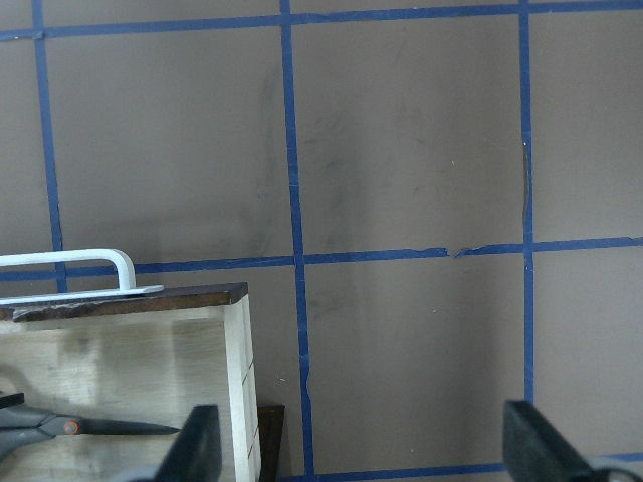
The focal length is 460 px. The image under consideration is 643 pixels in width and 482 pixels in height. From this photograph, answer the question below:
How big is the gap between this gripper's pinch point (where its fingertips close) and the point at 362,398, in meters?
0.35

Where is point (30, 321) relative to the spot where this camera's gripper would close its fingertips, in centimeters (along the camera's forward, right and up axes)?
(13.8, -20.2, 0.6)

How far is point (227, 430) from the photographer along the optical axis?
0.37 meters

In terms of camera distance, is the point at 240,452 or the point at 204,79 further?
the point at 204,79

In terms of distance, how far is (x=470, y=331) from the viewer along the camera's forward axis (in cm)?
49.1

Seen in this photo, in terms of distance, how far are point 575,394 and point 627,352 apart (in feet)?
0.23

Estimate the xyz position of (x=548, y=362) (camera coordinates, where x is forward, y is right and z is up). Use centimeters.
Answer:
(49.6, 23.6, -13.3)

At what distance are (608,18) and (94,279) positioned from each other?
0.59 meters

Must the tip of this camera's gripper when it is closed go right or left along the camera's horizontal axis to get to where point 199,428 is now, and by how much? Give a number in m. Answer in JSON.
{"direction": "left", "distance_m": 0.046}

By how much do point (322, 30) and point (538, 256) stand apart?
1.050 ft

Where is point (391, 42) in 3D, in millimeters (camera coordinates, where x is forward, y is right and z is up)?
(463, 64, 195)

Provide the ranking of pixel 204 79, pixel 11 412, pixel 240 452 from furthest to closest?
pixel 204 79 > pixel 11 412 > pixel 240 452

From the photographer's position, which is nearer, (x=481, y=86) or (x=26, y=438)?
(x=26, y=438)

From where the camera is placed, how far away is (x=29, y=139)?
46.4 centimetres

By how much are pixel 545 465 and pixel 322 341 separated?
0.38 metres

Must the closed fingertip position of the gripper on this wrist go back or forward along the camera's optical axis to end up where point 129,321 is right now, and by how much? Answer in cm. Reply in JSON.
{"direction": "forward", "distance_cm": 17.3}

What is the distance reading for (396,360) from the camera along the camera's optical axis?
0.49 meters

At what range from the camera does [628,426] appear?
1.656 feet

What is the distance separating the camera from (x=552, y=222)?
0.48m

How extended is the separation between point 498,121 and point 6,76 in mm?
495

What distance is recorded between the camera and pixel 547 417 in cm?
50.2

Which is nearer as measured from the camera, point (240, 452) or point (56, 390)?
point (240, 452)

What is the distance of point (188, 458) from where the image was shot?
11.4 centimetres

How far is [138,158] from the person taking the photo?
0.47 m

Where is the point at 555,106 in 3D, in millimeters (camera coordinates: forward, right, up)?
(472, 232, 134)

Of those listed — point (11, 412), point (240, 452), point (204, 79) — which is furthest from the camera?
point (204, 79)

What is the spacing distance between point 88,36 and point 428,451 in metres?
0.55
